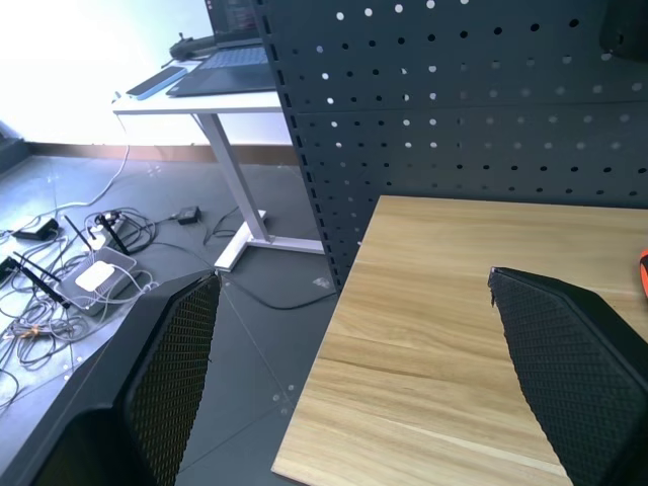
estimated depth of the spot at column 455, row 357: 31.6 centimeters
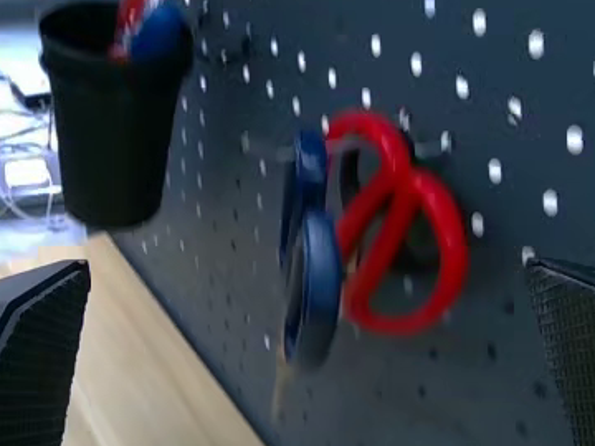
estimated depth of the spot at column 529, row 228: 23.4 centimeters
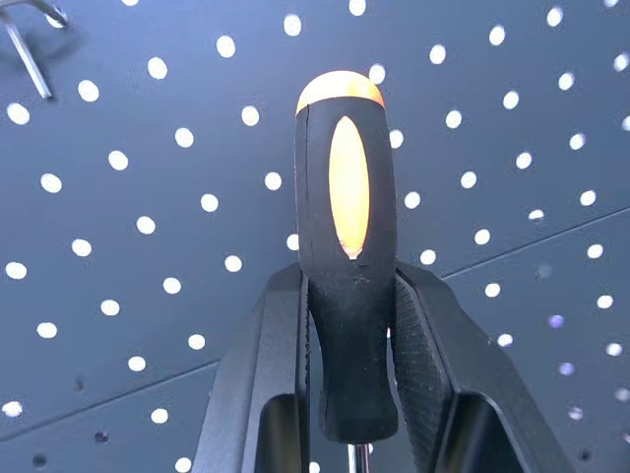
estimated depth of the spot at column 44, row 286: 14.0 centimeters
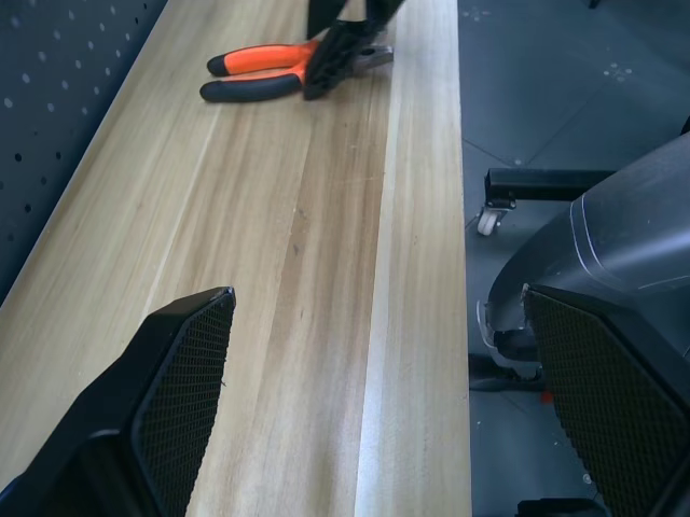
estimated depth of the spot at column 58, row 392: 24.5 centimeters
